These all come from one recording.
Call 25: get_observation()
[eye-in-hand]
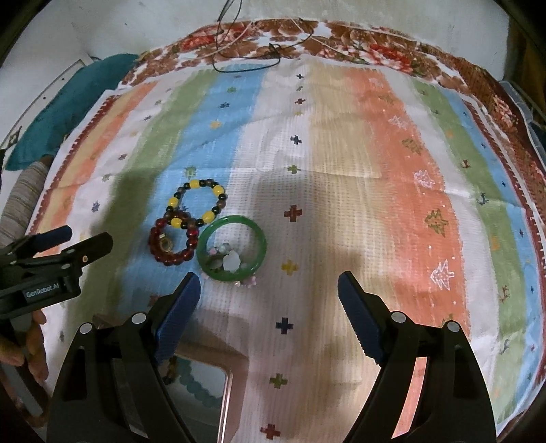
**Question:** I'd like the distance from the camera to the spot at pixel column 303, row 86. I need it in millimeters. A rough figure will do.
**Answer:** 351

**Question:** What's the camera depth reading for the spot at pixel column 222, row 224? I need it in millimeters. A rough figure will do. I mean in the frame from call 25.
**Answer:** 228

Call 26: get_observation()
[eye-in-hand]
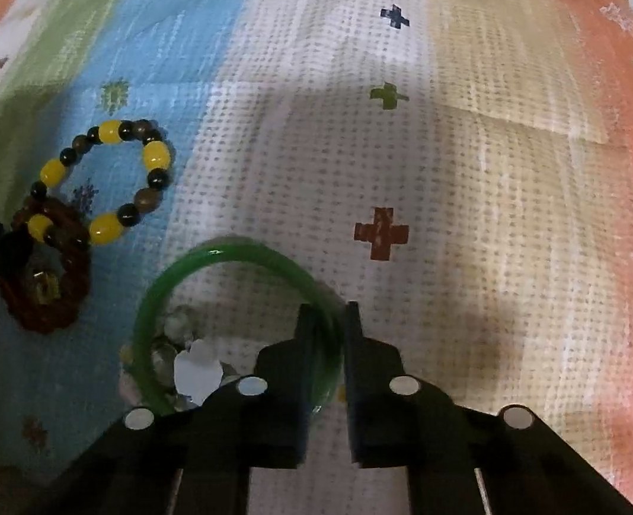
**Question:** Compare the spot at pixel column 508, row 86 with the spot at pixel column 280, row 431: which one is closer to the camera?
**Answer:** spot at pixel column 280, row 431

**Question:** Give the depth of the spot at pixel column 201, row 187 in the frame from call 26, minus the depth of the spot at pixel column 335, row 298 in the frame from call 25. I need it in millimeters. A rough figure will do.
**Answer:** -44

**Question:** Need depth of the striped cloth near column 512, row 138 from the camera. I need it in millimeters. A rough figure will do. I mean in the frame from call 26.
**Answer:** 133

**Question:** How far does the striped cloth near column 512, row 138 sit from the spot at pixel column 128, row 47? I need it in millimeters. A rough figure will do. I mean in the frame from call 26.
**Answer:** 211

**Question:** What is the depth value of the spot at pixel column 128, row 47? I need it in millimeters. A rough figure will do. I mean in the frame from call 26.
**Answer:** 167

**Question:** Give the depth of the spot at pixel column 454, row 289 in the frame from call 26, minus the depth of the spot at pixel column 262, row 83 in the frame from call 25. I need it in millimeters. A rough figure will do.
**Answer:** -246

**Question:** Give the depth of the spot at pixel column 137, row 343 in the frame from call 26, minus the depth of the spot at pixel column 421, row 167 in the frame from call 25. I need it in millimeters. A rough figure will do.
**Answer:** -123

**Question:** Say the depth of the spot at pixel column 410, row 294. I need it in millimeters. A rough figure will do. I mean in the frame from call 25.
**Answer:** 177

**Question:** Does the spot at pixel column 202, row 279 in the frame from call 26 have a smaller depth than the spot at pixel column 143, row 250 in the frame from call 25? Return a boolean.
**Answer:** true

